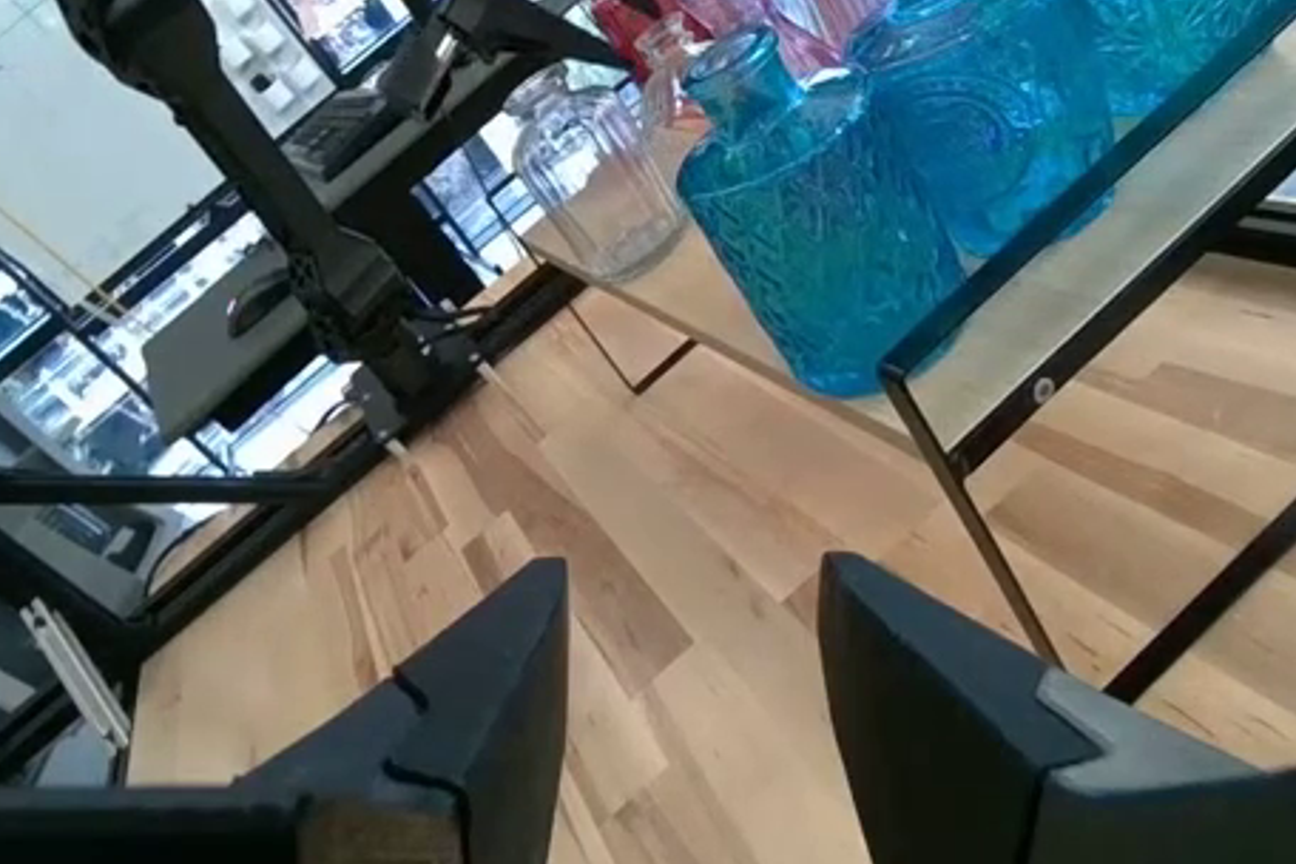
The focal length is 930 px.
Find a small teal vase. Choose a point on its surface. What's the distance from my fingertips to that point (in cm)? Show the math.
Where the fingertips would meet: at (701, 594), depth: about 10.9 cm
Small teal vase: at (973, 55), depth: about 24.6 cm
Forward = object depth - fingertip depth = 24.6 - 10.9 = 13.7 cm
Right of the fingertips: about 8.6 cm
Down from the fingertips: about -12.1 cm
Distance = sqrt(forward^2 + right^2 + down^2) = sqrt(13.7^2 + 8.6^2 + (-12.1)^2) = 20.2 cm
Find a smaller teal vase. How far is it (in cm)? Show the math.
Pixel: (814, 217)
Edge pixels: (719, 258), (903, 156)
Apparent size = sqrt((903 - 719)^2 + (258 - 156)^2) = 210 px
Real size: about 5.9 cm
Distance = focal length * real size / apparent size = 930 * 5.9 / 210 = 26.1 cm
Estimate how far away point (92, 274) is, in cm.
304.6
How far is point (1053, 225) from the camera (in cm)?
24.6
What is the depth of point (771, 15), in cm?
33.0
